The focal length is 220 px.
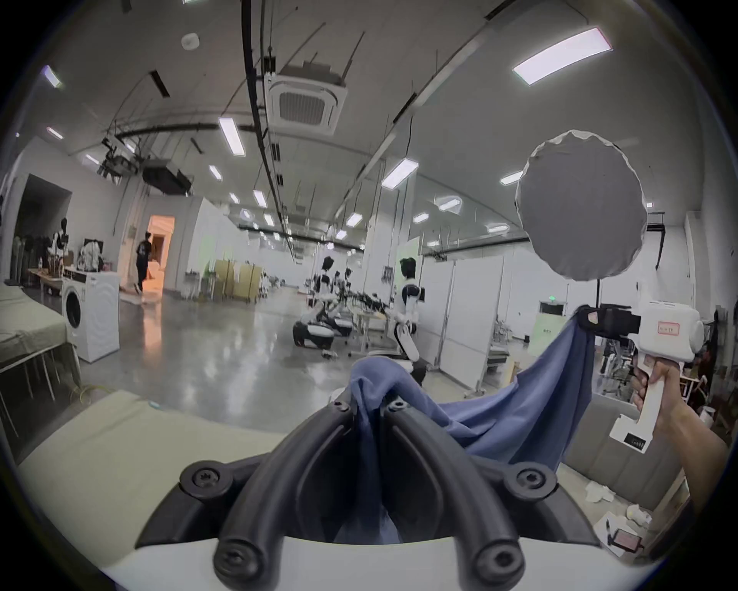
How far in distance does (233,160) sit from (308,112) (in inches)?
222.32

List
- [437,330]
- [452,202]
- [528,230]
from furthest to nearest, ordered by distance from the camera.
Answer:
1. [452,202]
2. [437,330]
3. [528,230]

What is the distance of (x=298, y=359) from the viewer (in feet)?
9.676

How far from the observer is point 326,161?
6.101 metres

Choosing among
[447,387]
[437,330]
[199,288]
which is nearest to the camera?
[447,387]

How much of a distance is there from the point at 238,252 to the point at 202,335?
479.7 centimetres

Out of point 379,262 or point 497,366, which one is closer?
point 497,366

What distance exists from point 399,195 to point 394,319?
4.893 m

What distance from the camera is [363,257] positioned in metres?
6.115

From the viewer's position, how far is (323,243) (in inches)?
300.81

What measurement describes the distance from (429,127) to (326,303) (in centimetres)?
471.4

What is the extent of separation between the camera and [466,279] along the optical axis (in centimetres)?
297.3

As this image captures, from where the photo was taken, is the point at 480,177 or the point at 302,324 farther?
the point at 480,177

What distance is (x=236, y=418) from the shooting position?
1344 mm

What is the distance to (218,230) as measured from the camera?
618.6cm

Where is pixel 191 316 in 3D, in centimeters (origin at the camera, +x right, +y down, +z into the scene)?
(-379.2, 44.7, 366.3)

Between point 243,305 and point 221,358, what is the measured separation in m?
4.335

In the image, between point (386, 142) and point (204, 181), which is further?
point (204, 181)

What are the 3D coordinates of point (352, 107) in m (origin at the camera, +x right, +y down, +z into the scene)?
(-0.385, -4.370, 3.813)

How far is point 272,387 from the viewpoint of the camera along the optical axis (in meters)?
2.013

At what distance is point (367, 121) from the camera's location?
4.277m

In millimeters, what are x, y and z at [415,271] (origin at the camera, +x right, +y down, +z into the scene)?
(550, -297, 2561)

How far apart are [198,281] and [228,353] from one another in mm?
4452
